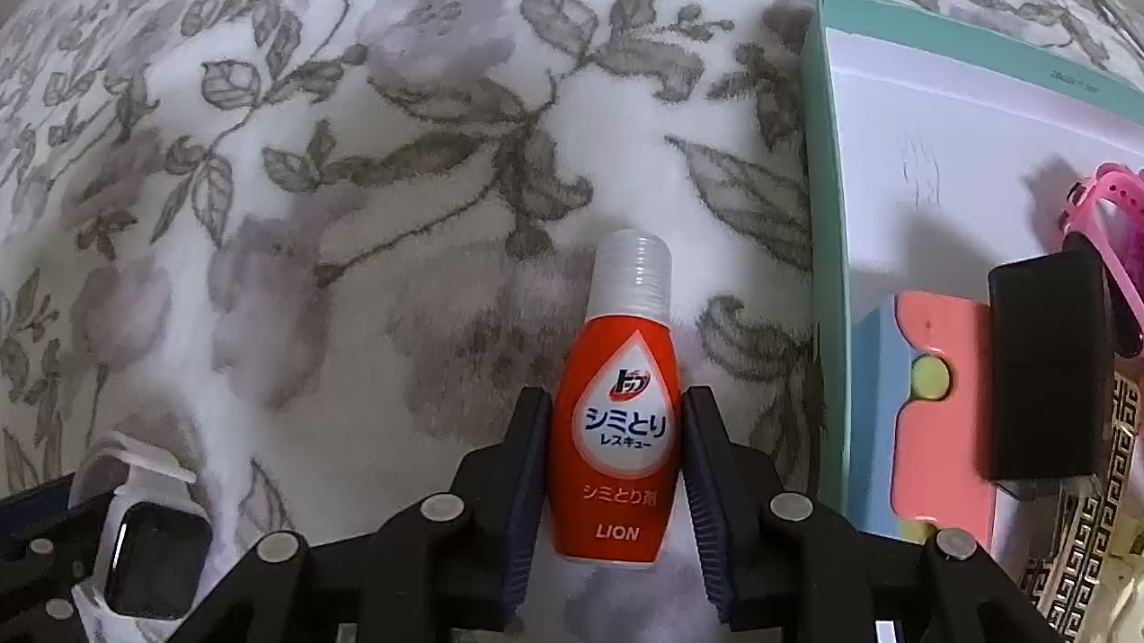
- Is the bottle at column 616, row 406's width under 4 cm?
- Yes.
- Find the depth of the bottle at column 616, row 406. Measure in centimetres. A rough figure will do.
- 11 cm.
